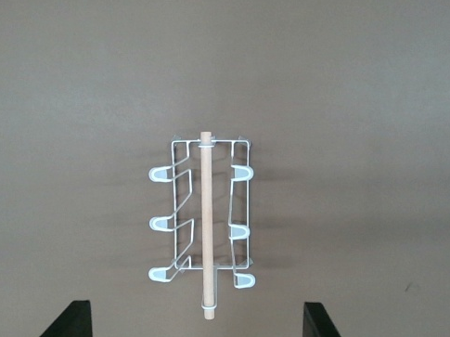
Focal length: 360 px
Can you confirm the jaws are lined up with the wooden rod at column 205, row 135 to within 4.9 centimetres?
no

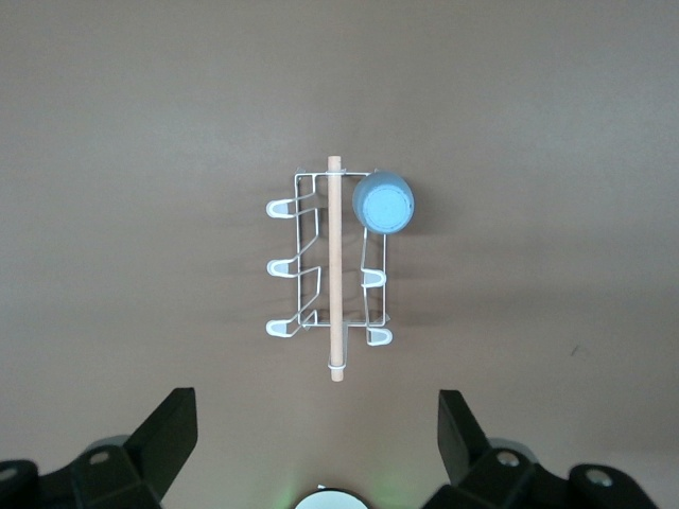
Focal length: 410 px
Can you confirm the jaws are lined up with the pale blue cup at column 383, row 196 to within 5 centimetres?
no

